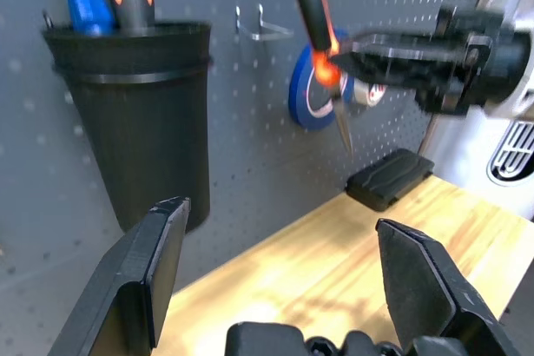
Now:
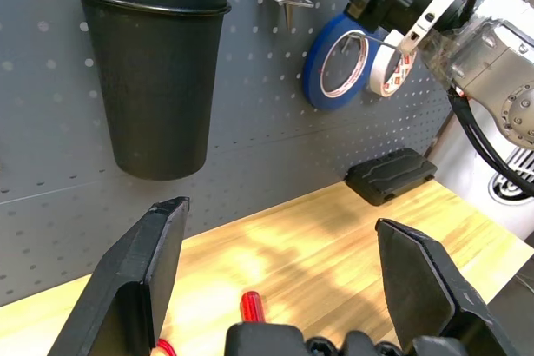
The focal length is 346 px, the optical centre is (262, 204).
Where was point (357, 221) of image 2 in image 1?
[366, 231]
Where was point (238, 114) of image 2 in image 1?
[231, 149]
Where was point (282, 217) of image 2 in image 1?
[290, 240]
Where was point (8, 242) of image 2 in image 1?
[21, 320]
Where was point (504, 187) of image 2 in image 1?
[503, 169]
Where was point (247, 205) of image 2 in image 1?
[254, 235]
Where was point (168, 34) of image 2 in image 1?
[156, 100]
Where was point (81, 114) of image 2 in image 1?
[77, 181]
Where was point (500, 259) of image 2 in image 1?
[515, 246]
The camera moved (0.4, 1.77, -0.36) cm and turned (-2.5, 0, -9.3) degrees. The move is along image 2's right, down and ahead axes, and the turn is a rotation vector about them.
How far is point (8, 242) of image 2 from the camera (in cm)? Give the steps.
In image 1: (21, 320)
Lens distortion: small
Corrected for the turn = (21, 320) rotated by (2.5, 0, 9.3) degrees = (9, 264)
Disparity in y = 264 - 242 = 22 px
Pixels from centre = 264 - 204 = 60 px
Depth = (focal length * move down - pixels from centre * move ahead) / disparity = (346 * 1.77 - 60 * (-0.36)) / 22 = (612.42 - (-21.6)) / 22 = 634.02 / 22 = 28.8 cm
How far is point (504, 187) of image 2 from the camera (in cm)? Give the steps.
In image 1: (503, 169)
Lens distortion: small
Corrected for the turn = (503, 169) rotated by (2.5, 0, 9.3) degrees = (507, 193)
Disparity in y = 193 - 187 = 6 px, too small to triangulate
Depth by eye: about 91.0 cm
